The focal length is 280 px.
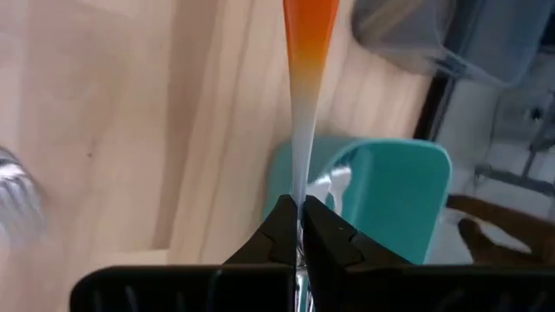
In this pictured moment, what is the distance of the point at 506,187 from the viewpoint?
2336mm

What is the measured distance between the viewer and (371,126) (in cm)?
28.4

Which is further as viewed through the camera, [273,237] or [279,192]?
[279,192]

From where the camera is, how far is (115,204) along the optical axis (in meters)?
0.184

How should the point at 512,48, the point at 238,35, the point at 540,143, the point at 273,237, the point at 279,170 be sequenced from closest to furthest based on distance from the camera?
the point at 273,237 < the point at 238,35 < the point at 279,170 < the point at 512,48 < the point at 540,143

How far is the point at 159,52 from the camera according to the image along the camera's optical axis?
17.2 centimetres

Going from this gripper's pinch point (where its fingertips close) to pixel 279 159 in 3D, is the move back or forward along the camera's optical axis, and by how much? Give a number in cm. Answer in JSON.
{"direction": "forward", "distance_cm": 11.8}

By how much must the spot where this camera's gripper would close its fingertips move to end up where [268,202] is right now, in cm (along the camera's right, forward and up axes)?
(-1.7, 12.1, -1.8)

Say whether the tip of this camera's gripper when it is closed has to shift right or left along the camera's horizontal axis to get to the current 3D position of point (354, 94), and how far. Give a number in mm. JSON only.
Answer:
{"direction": "right", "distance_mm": 61}

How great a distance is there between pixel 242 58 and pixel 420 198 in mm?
195

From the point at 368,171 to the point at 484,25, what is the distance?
0.608 ft

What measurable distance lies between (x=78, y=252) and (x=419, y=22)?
26.9 cm

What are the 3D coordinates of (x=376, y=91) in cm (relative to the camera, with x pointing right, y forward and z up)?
(9.8, 27.5, 6.5)

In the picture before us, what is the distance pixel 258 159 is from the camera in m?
0.229

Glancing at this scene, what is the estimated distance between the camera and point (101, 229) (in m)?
0.184

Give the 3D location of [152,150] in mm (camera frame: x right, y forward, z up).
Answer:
(-82, 186, 5)

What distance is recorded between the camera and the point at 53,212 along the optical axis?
0.549 feet

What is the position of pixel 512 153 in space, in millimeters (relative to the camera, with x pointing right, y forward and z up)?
(1998, 2357, 32)

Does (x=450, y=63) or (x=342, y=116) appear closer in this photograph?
(x=450, y=63)

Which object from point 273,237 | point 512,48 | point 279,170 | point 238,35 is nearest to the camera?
point 273,237

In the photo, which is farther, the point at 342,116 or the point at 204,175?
the point at 342,116

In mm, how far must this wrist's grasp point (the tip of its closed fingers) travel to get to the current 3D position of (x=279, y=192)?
103

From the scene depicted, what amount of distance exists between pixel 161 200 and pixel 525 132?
10.058ft

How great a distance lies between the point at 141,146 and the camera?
182mm

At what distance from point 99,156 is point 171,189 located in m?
0.050

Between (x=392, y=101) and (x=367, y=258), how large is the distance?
262 mm

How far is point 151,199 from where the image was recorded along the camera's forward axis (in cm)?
19.5
